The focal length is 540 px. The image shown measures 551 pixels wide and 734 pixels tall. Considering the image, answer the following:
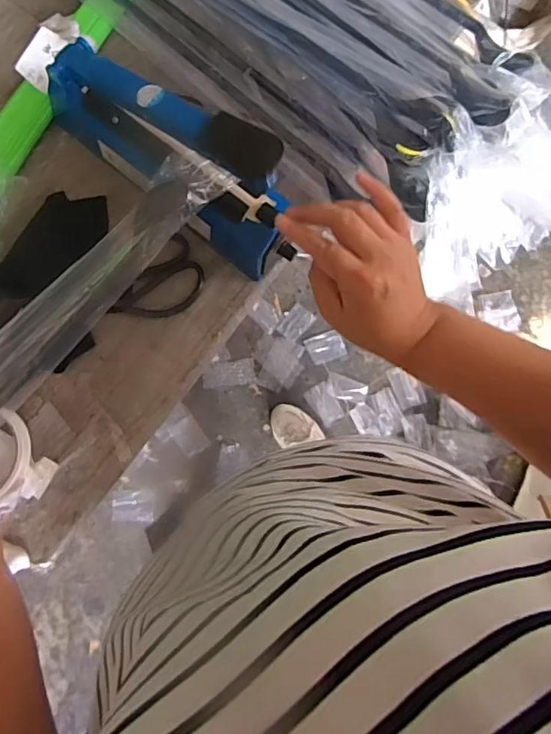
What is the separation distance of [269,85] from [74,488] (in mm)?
457

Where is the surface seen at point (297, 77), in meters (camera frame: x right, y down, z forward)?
(0.023, -0.318, 0.536)

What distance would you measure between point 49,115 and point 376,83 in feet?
1.147

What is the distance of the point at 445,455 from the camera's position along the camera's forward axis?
1.285 meters

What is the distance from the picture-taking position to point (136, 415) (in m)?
0.529

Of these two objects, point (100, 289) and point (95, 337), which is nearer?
point (100, 289)

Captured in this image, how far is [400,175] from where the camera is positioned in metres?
0.538

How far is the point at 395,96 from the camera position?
1.610 feet

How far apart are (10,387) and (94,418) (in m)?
0.118

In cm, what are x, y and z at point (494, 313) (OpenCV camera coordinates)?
(50.5, -14.7, 132.6)

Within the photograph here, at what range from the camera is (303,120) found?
55.5 centimetres

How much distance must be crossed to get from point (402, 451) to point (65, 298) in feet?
1.056

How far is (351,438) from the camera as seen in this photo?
53.9 centimetres

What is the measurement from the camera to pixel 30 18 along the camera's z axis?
1.789 feet

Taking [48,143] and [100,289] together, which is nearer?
[100,289]

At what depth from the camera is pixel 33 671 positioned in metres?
0.380

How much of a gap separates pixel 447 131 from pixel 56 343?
393 mm

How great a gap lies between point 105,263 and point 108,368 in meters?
0.130

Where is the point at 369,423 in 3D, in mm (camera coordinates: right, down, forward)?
(204, 105, 1314)

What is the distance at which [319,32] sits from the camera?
19.89 inches
